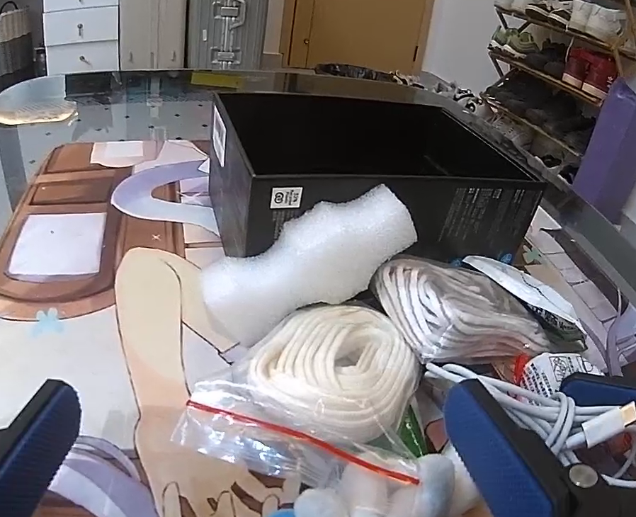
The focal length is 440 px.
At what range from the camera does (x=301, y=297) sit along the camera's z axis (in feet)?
0.600

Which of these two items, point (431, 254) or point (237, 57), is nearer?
point (431, 254)

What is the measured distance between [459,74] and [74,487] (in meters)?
2.634

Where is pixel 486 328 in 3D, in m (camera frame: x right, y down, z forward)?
(0.075, 0.031, 0.181)

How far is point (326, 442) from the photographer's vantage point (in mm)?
130

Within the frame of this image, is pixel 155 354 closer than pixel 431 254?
Yes

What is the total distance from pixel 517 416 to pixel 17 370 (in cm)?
20.7

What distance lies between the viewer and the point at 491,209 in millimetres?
228

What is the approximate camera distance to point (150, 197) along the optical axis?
280 mm

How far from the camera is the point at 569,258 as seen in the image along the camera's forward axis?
1.051 ft

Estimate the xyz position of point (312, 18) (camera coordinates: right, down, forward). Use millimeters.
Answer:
(3, -1376, 2240)

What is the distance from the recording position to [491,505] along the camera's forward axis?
8.5 centimetres

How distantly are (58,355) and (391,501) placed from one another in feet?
0.494

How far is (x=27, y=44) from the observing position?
1516 mm

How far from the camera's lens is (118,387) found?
0.163 meters

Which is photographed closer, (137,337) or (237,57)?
(137,337)

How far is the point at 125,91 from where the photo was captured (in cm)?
46.3

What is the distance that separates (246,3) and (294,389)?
6.259ft

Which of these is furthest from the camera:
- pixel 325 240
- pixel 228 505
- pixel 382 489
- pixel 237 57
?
pixel 237 57

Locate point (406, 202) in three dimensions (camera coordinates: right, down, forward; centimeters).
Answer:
(4.3, -2.6, 20.3)

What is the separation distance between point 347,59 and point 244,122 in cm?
248.5

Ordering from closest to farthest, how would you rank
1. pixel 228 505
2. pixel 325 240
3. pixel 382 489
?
1. pixel 382 489
2. pixel 228 505
3. pixel 325 240

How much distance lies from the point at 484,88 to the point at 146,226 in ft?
7.620
